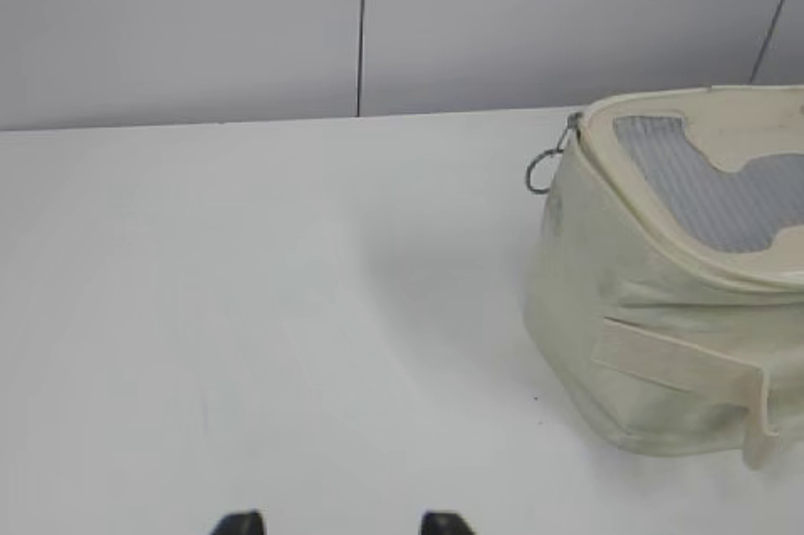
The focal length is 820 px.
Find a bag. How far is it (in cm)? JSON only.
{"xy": [700, 322], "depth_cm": 33.7}
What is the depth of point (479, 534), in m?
0.373
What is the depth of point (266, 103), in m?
0.650
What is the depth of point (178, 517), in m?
0.377
